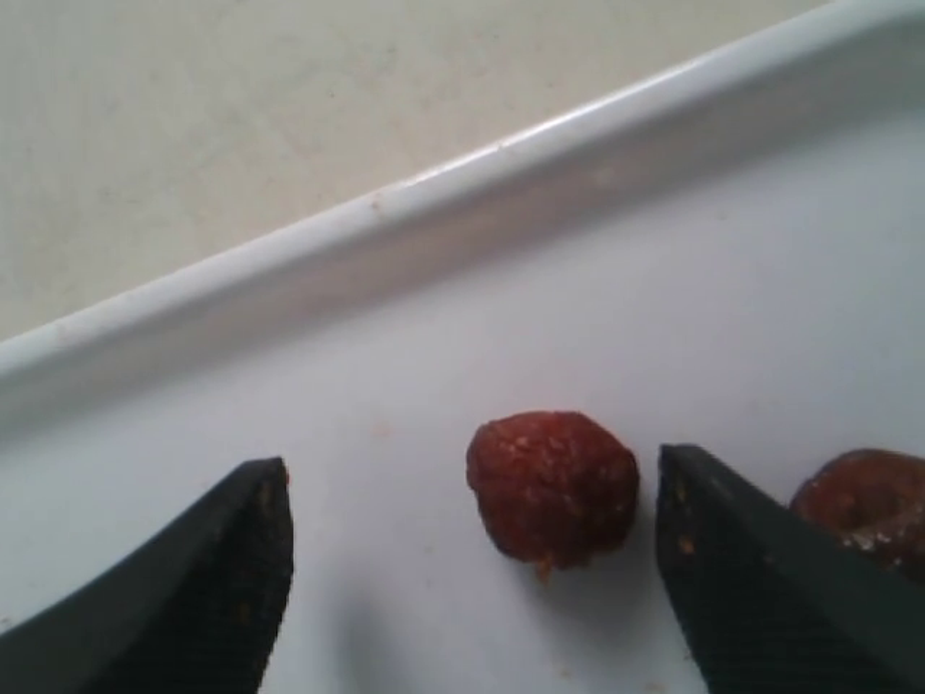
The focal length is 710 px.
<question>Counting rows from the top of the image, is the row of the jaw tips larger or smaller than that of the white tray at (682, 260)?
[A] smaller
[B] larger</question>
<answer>B</answer>
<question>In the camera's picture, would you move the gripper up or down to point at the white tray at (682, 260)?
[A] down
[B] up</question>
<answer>B</answer>
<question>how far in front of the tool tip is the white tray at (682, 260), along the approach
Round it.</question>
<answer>2 cm</answer>
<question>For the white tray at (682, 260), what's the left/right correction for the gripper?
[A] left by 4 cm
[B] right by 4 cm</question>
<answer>B</answer>
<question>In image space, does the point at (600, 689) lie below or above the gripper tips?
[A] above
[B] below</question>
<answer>B</answer>
